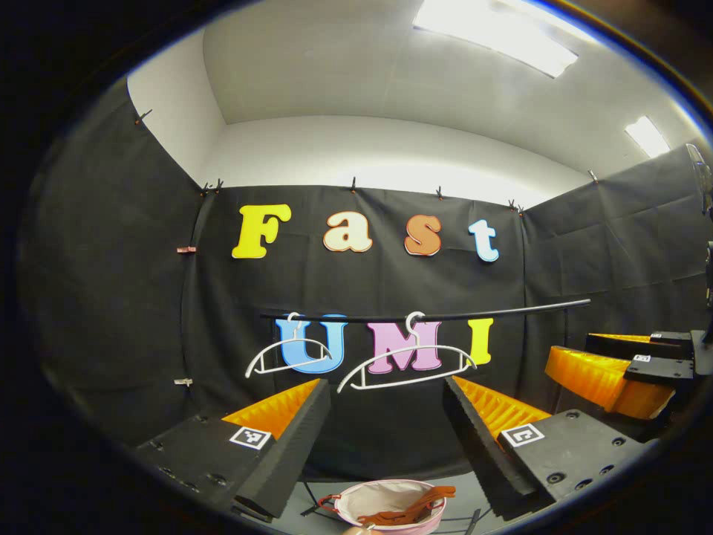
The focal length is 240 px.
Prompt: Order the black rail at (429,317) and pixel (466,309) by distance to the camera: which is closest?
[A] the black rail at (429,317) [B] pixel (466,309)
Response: A

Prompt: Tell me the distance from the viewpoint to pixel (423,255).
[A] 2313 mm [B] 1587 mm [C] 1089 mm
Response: C

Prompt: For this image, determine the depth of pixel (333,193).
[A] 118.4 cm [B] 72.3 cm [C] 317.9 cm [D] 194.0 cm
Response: A

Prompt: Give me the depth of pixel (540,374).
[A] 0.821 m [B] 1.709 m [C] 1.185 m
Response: A

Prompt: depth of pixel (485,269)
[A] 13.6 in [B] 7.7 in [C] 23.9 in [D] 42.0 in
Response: D

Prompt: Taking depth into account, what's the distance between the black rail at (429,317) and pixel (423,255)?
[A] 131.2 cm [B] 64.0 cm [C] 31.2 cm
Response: B

